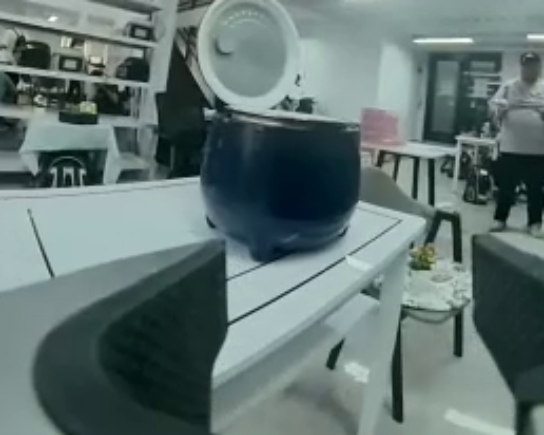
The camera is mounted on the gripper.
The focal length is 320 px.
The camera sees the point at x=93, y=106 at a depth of 2760mm.
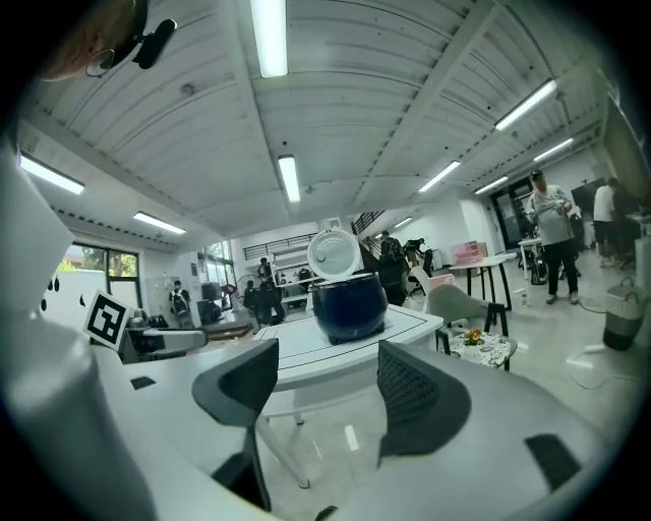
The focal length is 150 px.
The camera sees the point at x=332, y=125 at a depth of 1641mm.
